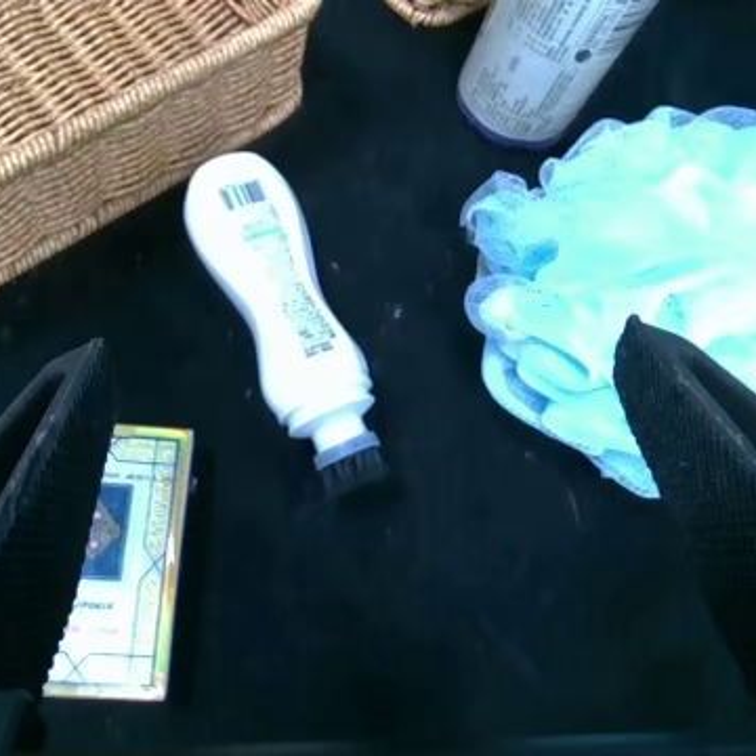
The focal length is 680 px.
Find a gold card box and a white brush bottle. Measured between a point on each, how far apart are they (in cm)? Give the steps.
Gold card box: pixel (124, 557), depth ≈ 24.2 cm
White brush bottle: pixel (280, 316), depth ≈ 26.6 cm
Gap across the image ≈ 10.4 cm
Depth gap = 26.6 - 24.2 = 2.4 cm
Total distance = √(gap across the image² + depth gap²) = √(10.4² + 2.4²) = 10.7 cm
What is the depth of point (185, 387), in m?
0.287
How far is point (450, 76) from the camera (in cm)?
36.2
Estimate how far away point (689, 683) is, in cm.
26.9
